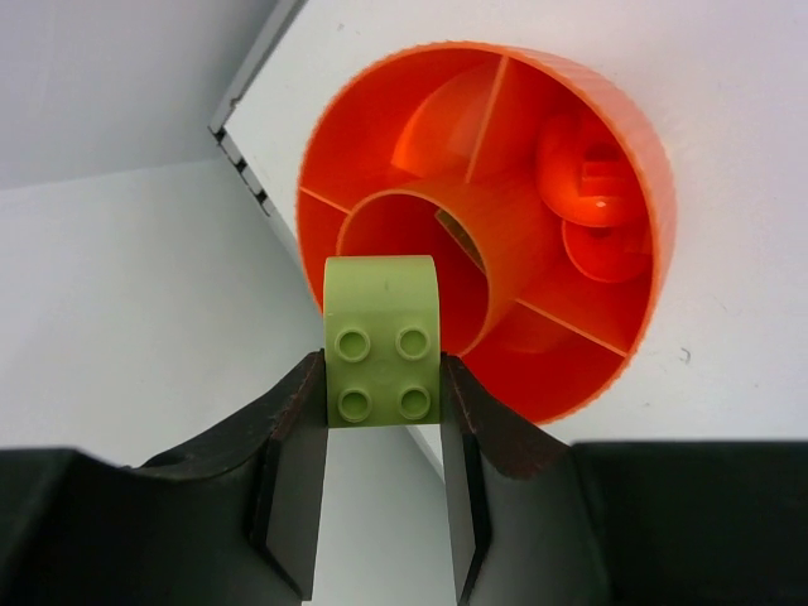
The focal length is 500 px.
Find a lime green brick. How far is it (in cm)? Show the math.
Pixel: (380, 306)
Endpoints: (379, 256), (384, 424)
Size in the image = √((384 − 379)² + (424 − 256)²) = 168 px
Physical size ≈ 4.6 cm
Distance = focal length × physical size / size in the image = 500 × 4.6 / 168 = 13.7 cm
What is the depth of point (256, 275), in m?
0.438
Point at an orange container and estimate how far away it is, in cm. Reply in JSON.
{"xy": [498, 160], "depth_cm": 17.8}
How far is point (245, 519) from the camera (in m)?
0.066
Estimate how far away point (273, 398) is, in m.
0.106
